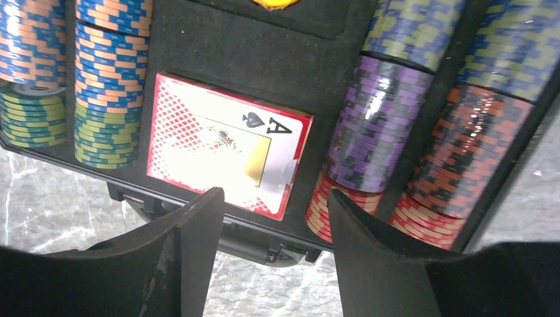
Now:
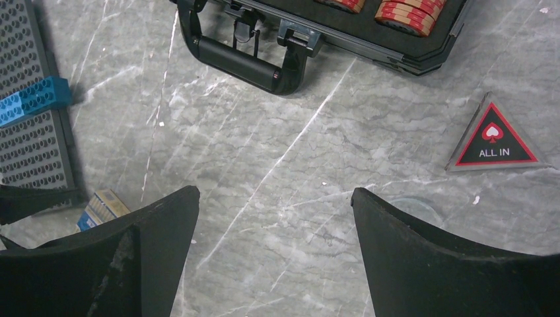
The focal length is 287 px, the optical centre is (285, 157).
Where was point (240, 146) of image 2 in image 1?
[237, 300]
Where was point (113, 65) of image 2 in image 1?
[50, 226]
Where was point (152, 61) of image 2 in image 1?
[103, 222]
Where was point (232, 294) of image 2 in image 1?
out of view
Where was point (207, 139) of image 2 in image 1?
hidden
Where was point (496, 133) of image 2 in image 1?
hidden
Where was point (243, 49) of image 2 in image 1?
hidden
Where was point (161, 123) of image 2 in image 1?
hidden
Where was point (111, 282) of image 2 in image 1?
on the gripper
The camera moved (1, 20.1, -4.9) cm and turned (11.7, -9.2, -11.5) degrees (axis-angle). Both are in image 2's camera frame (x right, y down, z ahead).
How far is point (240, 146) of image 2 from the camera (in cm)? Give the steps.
In image 1: (237, 300)
Lens distortion: small
With the camera's turn undone = (237, 300) rotated by (-11.7, 9.2, 11.5) degrees = (244, 368)
Shift in y = 368 - 146 = 222 px
Pixels from centre = 368 - 157 = 211 px
Depth = (focal length * move down - pixels from centre * move ahead) / shift = (287 * 20.1 - 211 * (-4.9)) / 222 = (5768.7 - (-1033.9)) / 222 = 6802.6 / 222 = 30.6 cm
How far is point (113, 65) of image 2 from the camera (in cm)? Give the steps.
In image 1: (50, 226)
Lens distortion: small
With the camera's turn undone = (50, 226) rotated by (-11.7, 9.2, 11.5) degrees = (95, 237)
Shift in y = 237 - 65 = 172 px
Pixels from centre = 237 - 157 = 80 px
Depth = (focal length * move down - pixels from centre * move ahead) / shift = (287 * 20.1 - 80 * (-4.9)) / 172 = (5768.7 - (-392)) / 172 = 6160.7 / 172 = 35.8 cm
